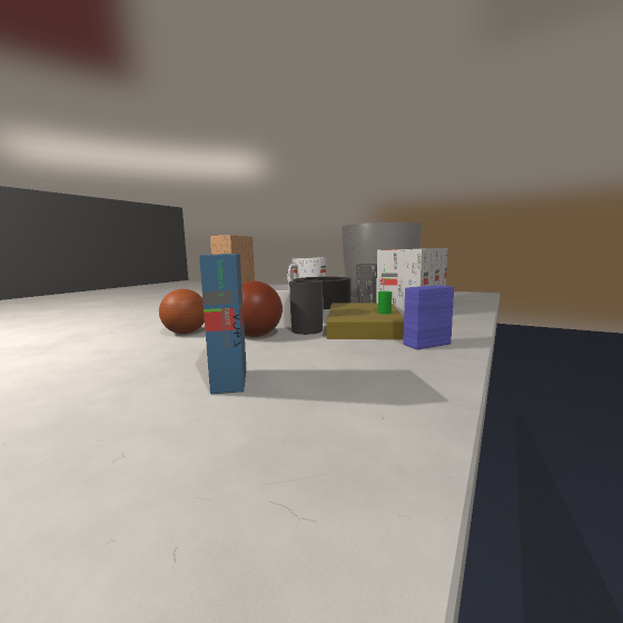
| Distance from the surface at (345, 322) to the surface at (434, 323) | 9.5cm |
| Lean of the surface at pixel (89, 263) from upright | 0° |
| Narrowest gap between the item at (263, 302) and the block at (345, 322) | 5.4cm |
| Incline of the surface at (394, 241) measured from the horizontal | 87° |
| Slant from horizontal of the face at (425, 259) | 90° |
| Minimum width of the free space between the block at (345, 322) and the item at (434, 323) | 1.5cm |
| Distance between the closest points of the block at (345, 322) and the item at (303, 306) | 0.7cm |
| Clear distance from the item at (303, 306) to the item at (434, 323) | 10.5cm |
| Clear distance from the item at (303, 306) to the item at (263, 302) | 1.2cm |
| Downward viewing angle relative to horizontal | 10° |
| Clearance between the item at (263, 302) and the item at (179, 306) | 3.3cm |
